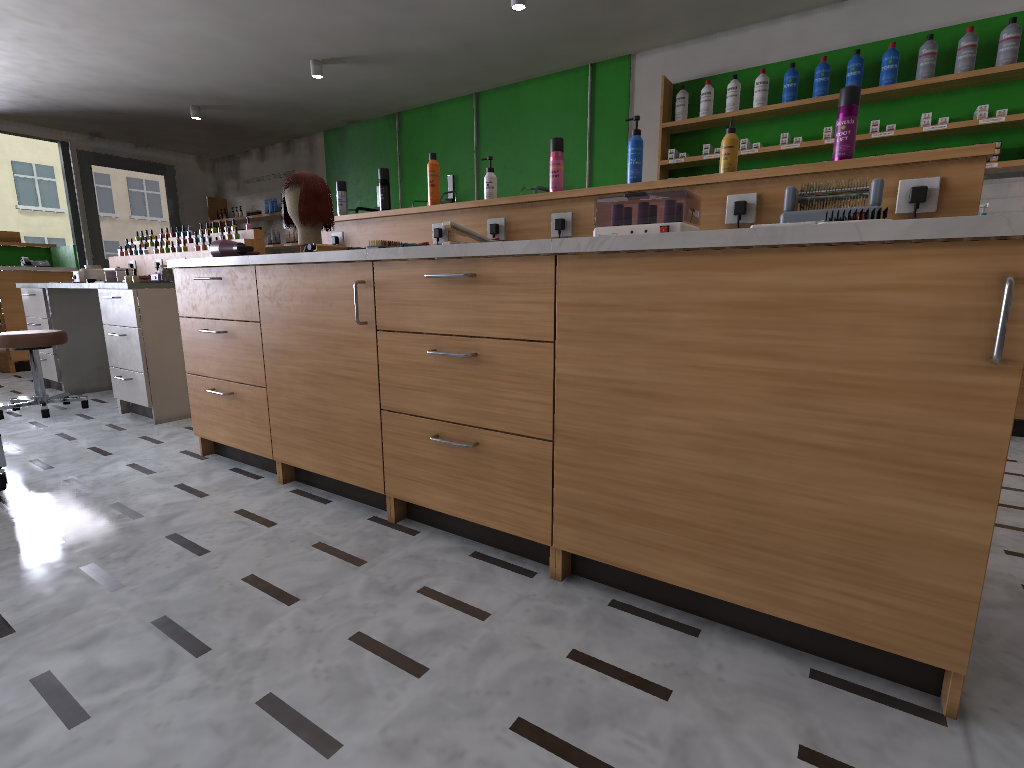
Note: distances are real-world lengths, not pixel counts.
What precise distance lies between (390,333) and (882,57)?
329.4cm

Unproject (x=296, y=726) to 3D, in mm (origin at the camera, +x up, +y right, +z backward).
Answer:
(-594, -374, -906)

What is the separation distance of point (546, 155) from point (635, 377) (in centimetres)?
366.2

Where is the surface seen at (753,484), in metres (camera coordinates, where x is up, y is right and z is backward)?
(-0.196, 0.472, -1.020)

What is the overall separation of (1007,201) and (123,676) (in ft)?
13.70

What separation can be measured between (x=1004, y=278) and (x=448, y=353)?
106.3 cm

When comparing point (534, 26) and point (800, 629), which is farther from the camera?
point (534, 26)

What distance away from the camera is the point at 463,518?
57.77 inches

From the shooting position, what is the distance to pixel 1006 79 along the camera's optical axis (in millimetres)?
2727

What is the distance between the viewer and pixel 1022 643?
1.11m

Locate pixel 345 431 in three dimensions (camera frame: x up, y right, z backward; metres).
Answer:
(-0.154, -0.541, -1.698)

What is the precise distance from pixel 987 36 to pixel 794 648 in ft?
11.48

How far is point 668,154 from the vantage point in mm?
3586

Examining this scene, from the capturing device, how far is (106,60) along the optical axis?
3.87 m

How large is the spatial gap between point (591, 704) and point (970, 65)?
3637 millimetres

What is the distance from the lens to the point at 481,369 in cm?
134.7

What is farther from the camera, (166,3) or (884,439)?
(166,3)

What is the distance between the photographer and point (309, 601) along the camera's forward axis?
4.141 ft

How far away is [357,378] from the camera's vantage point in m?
1.62

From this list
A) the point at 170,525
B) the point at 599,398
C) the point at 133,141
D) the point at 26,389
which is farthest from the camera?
the point at 133,141

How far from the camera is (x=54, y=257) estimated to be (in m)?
5.02

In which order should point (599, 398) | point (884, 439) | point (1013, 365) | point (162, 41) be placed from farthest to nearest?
point (162, 41), point (599, 398), point (884, 439), point (1013, 365)

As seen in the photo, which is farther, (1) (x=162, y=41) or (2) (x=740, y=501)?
(1) (x=162, y=41)
